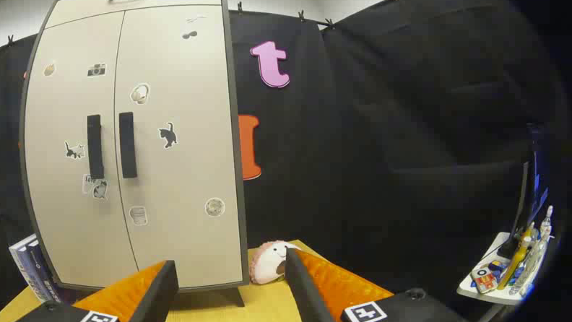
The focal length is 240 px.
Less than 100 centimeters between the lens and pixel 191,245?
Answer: Yes.
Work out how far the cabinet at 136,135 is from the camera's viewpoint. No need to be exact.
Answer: 41 centimeters.
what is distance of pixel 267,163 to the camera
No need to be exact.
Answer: 131 centimeters.
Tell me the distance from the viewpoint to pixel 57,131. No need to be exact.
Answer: 33 centimeters.
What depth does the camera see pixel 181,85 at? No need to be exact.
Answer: 44 centimeters.
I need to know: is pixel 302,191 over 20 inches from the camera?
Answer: Yes.
